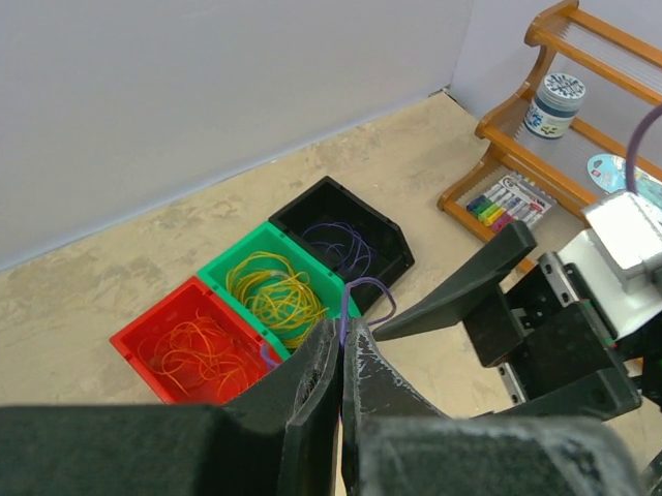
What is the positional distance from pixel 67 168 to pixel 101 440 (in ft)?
2.237

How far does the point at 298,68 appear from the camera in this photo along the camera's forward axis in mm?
704

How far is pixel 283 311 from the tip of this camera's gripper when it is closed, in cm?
46.1

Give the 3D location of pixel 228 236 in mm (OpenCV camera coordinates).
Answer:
(-157, -18, 705)

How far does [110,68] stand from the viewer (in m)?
0.553

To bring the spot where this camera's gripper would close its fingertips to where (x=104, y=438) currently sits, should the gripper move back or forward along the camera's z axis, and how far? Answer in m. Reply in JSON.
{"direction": "back", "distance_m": 0.115}

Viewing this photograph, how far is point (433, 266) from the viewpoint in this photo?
0.682 meters

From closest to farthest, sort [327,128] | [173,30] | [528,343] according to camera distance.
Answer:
[528,343] < [173,30] < [327,128]

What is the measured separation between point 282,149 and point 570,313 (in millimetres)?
649

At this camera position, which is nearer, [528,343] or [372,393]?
[372,393]

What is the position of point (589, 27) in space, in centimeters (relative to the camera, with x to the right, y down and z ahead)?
(33.9, -29.0, 55.5)

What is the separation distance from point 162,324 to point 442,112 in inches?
26.15

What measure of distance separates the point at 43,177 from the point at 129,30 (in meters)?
0.224

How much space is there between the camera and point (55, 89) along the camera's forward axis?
0.539 metres

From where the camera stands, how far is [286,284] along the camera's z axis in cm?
63.4

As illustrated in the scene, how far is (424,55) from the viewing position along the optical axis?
840mm

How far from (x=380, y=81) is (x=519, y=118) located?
11.28 inches

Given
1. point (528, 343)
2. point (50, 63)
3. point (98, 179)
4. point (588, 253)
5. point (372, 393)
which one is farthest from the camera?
point (98, 179)

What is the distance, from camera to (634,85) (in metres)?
0.478

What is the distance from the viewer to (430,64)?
34.26 inches

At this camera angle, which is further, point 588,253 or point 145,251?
point 145,251

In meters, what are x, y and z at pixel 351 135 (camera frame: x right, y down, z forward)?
(0.040, -0.212, 0.845)

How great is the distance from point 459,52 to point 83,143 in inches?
27.73

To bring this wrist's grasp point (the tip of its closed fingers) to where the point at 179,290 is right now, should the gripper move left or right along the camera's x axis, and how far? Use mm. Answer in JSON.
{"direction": "left", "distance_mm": 188}

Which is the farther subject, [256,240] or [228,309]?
[256,240]

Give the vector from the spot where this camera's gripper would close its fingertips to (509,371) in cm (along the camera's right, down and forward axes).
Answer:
(11.7, 5.8, 14.4)

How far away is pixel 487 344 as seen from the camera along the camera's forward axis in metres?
0.300
